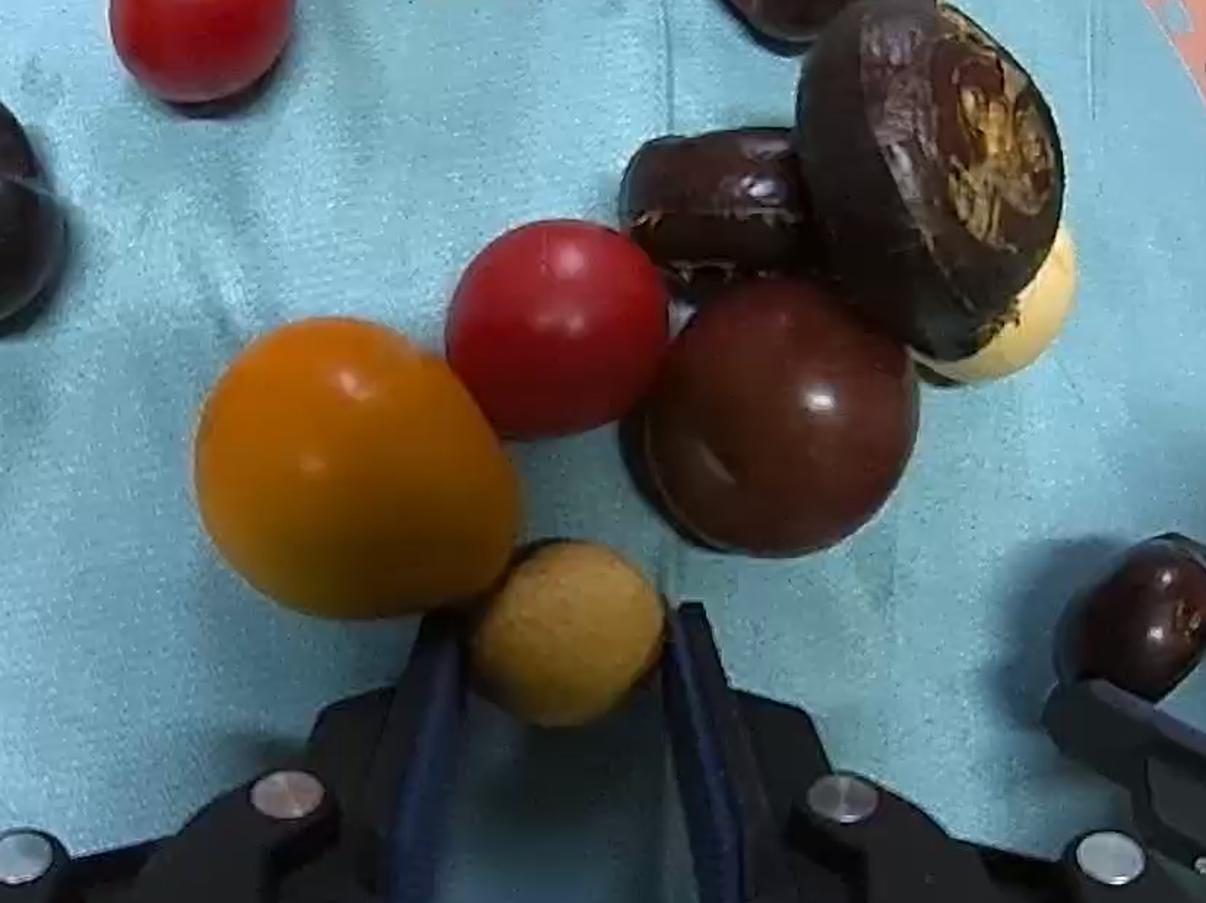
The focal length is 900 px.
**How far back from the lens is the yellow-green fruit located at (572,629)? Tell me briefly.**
Approximately 11.2 centimetres.

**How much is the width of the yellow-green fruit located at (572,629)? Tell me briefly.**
Around 2.2 centimetres, I'd say.

